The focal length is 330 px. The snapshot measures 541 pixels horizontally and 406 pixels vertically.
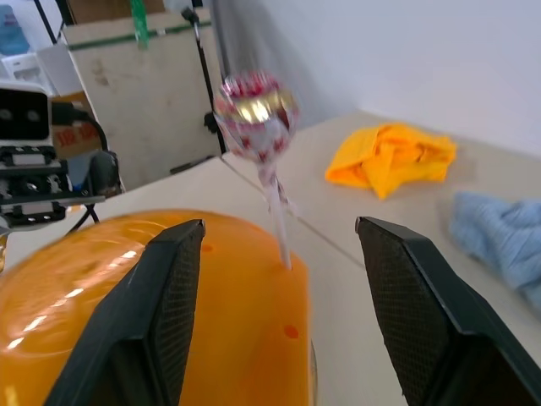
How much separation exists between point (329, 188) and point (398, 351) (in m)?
0.47

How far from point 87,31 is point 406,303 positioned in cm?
105.3

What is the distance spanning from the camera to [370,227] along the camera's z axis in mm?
97

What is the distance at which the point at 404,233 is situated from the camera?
0.264 feet

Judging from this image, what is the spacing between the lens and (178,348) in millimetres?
72

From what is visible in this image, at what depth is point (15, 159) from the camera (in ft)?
0.75

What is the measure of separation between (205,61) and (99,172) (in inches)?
34.45

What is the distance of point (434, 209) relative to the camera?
1.525ft

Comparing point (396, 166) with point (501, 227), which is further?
point (396, 166)

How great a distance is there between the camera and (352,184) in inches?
20.48

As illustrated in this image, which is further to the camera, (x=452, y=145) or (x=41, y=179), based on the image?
(x=452, y=145)

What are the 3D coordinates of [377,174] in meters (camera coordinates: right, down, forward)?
(0.161, -0.039, 0.483)

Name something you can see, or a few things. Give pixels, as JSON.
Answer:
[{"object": "pinkish lollipop", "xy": [254, 105]}]

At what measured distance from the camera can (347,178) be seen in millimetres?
519

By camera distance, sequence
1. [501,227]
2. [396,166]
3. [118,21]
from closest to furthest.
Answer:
[501,227] < [396,166] < [118,21]

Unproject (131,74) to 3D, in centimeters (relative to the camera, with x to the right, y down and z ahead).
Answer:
(-38.3, -36.2, 93.6)

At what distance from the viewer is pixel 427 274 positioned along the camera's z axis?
0.07m
